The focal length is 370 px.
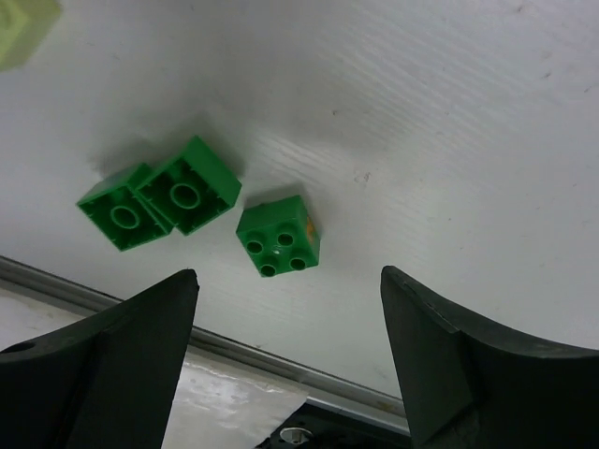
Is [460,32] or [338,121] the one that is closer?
[460,32]

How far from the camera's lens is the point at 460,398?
0.250 feet

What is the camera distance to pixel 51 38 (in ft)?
0.476

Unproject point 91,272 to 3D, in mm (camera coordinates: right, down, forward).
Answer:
(-131, 28, 229)

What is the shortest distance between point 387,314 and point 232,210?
0.093 m

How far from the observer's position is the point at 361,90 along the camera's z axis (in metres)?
0.148

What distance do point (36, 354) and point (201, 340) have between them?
210 millimetres

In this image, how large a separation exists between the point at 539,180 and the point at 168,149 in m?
0.170

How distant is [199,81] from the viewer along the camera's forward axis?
15.1cm

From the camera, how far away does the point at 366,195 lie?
0.582ft

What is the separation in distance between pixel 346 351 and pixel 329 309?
4.6cm

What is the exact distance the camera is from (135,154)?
0.175 meters

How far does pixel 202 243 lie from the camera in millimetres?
206

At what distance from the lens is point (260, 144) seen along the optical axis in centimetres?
16.6

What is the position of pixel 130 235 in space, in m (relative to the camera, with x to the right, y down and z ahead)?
(-0.084, 0.004, 0.182)

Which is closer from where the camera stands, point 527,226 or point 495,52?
point 495,52

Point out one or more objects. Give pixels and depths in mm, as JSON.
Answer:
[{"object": "green legos", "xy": [277, 238], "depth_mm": 170}]

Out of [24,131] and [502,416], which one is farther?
[24,131]
